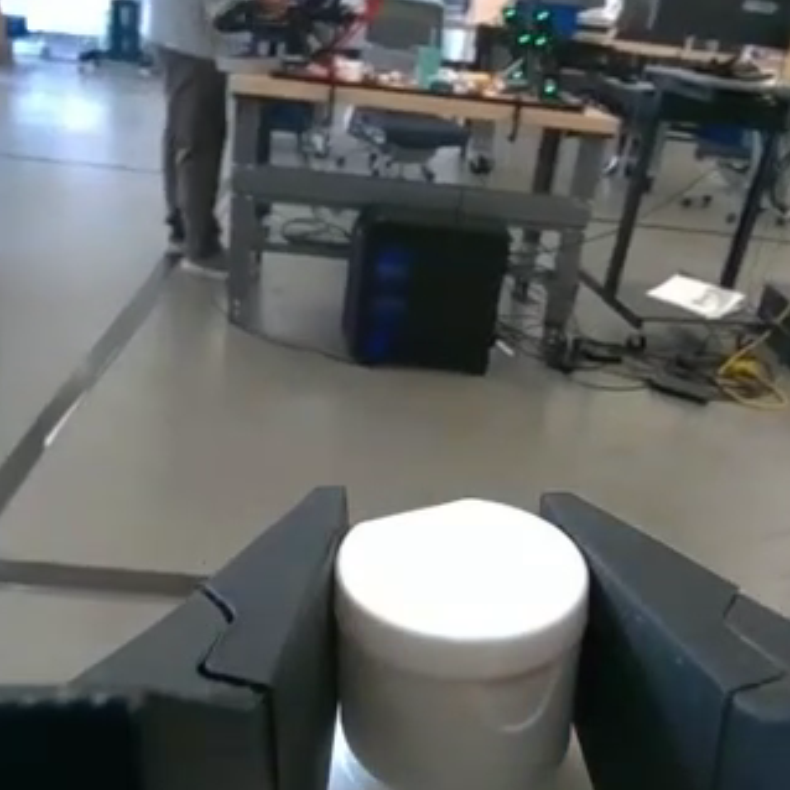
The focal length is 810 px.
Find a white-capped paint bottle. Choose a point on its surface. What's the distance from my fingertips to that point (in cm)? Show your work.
Where the fingertips would meet: at (445, 524), depth ≈ 11.0 cm
White-capped paint bottle: at (459, 612), depth ≈ 7.9 cm
Forward = object depth − fingertip depth = 7.9 − 11.0 = -3.1 cm
Right of the fingertips ≈ -0.1 cm
Down from the fingertips ≈ 0.4 cm
Distance = √(forward² + right² + down²) = √((-3.1)² + (-0.1)² + 0.4²) = 3.1 cm
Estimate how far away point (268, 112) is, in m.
2.614
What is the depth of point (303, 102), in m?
2.541
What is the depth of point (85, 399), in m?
2.214
